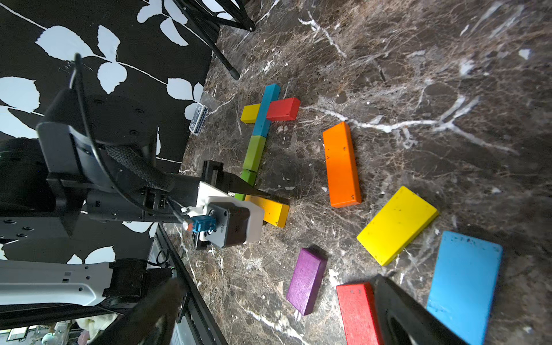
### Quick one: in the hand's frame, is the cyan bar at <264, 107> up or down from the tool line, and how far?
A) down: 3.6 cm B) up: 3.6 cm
B

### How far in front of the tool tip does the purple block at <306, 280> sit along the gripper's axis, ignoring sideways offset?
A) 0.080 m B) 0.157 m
A

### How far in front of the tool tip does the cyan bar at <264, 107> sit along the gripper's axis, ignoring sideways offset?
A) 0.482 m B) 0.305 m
B

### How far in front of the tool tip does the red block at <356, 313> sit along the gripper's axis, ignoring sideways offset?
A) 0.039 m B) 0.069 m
A

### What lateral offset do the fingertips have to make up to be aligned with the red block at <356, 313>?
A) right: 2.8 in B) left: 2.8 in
A

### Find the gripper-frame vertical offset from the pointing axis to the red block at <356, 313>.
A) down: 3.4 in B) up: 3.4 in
A

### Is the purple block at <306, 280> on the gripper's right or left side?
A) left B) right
B

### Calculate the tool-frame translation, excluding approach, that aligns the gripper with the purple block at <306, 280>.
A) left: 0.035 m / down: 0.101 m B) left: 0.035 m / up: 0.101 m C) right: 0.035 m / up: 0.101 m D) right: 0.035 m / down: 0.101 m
D

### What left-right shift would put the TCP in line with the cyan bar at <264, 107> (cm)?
left: 1.9 cm

